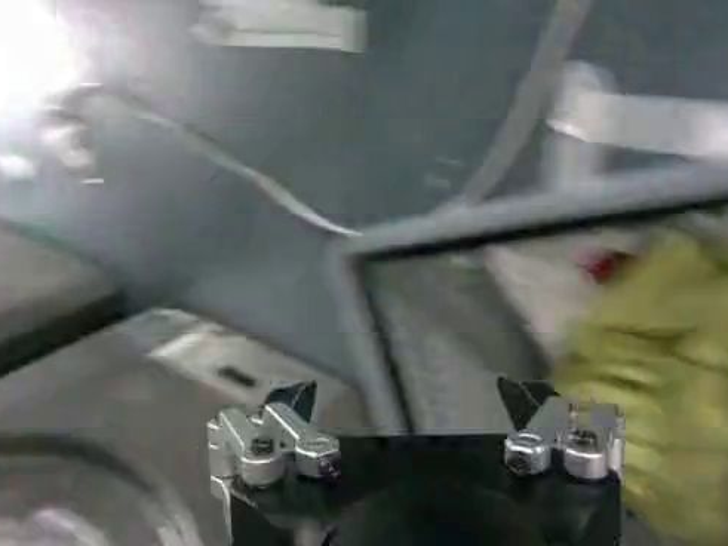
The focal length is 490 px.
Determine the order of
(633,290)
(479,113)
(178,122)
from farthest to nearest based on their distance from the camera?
(178,122) → (479,113) → (633,290)

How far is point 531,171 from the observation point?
55.3cm

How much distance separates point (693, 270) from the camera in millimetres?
386

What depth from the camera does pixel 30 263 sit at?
874mm

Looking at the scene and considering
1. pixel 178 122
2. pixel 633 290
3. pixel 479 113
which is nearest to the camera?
pixel 633 290

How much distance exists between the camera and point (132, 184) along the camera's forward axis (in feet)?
2.75

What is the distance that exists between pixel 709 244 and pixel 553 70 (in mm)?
236

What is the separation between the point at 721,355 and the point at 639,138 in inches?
8.97

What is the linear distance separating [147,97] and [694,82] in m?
0.73

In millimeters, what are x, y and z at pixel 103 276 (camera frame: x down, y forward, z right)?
(7, 893, -463)

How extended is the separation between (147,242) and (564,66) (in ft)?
2.31

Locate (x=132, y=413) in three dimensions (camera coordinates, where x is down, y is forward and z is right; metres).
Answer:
(0.179, 0.637, -0.295)

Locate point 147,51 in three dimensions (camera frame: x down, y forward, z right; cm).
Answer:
(-32.8, 74.1, -31.9)

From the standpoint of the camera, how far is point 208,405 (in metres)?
0.66

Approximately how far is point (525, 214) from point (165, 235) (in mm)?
714

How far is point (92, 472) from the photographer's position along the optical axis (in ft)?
1.76

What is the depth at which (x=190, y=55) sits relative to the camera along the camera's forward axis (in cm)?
72.1

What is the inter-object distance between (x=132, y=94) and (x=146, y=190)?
0.15 metres

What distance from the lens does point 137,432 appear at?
0.61 meters

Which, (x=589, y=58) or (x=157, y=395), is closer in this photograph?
(x=589, y=58)

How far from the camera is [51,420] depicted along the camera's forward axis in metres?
0.62

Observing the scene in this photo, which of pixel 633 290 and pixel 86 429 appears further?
pixel 86 429

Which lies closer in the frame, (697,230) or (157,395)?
(697,230)
